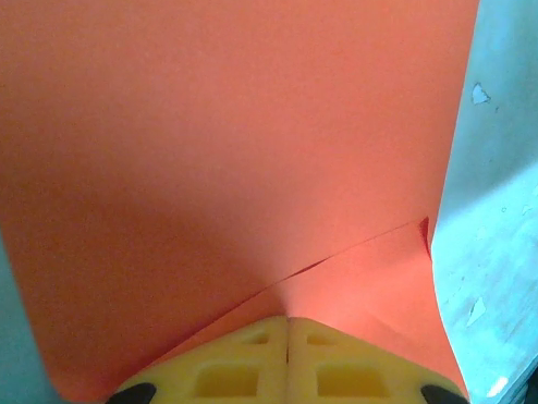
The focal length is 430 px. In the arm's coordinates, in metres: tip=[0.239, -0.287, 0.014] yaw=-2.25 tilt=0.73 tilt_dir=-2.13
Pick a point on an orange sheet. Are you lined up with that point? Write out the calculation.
Orange sheet: at (207, 103)
Where the gripper would land if lowered vertically: (281, 335)
Offset right in the picture ≈ -0.016 m
Offset up in the picture ≈ 0.053 m
Picture right, in the arm's axes = (cos(yaw), sin(yaw)) = (cos(-2.25), sin(-2.25)) = (-0.628, -0.778)
Picture up, in the arm's axes = (-sin(yaw), cos(yaw)) = (0.778, -0.628)
Move = offset right * picture right + offset up * picture up = -0.016 * (-0.628, -0.778) + 0.053 * (0.778, -0.628) = (0.051, -0.021) m
Goal = tip + move = (0.239, -0.287) + (0.051, -0.021) = (0.290, -0.308) m
Length of the move = sqrt(0.051^2 + (-0.021)^2) = 0.055 m
Lined up (within 0.02 m)? 0.055 >= 0.02, so no
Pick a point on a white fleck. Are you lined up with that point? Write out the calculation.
White fleck: at (480, 97)
Where the gripper would land if lowered vertically: (281, 335)
Offset right in the picture ≈ 0.072 m
Offset up in the picture ≈ 0.045 m
Picture right, in the arm's axes = (cos(yaw), sin(yaw)) = (cos(-2.25), sin(-2.25)) = (-0.628, -0.778)
Picture up, in the arm's axes = (-sin(yaw), cos(yaw)) = (0.778, -0.628)
Move = offset right * picture right + offset up * picture up = 0.072 * (-0.628, -0.778) + 0.045 * (0.778, -0.628) = (-0.010, -0.084) m
Goal = tip + move = (0.239, -0.287) + (-0.010, -0.084) = (0.229, -0.371) m
Length of the move = sqrt((-0.010)^2 + (-0.084)^2) = 0.085 m
Lined up (within 0.02 m)? 0.085 >= 0.02, so no
